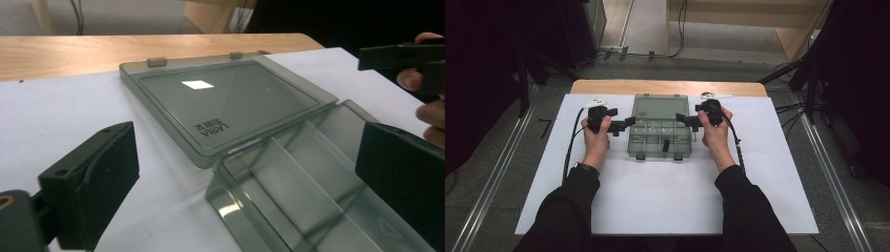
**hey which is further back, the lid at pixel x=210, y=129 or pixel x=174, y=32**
Pixel x=174, y=32 is farther.

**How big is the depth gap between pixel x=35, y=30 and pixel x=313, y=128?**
Roughly 1.122 metres farther from the camera.

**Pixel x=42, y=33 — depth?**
I'd estimate 1.298 metres.

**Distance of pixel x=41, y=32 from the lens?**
I'd estimate 1.310 metres.

